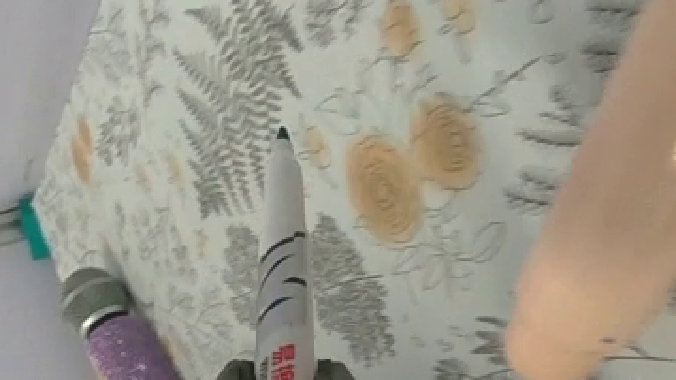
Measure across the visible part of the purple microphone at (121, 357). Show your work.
Actual span ≈ 4.7 cm
Endpoints: (98, 373), (155, 336)
Span in pixels = √((155 − 98)² + (373 − 336)²) = 68 px
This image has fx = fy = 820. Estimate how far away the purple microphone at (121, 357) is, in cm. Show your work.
Depth = focal length × actual span / span in pixels = 820 × 4.7 / 68 = 56.7 cm
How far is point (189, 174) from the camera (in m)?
0.435
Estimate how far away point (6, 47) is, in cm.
51.4
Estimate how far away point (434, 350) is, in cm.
28.8
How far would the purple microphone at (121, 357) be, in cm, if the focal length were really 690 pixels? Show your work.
Depth = focal length × actual span / span in pixels = 690 × 4.7 / 68 = 47.7 cm
